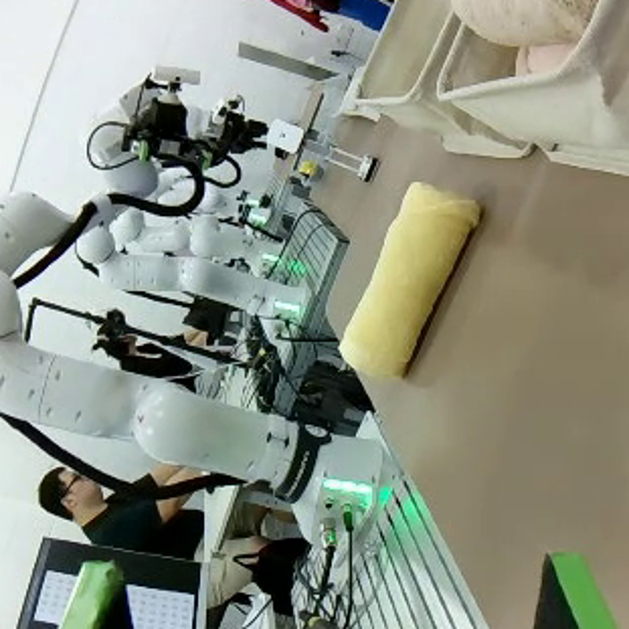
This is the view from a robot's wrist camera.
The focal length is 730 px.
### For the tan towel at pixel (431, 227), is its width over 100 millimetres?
No.

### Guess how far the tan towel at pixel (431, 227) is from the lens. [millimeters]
726

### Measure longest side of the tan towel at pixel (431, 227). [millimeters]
207

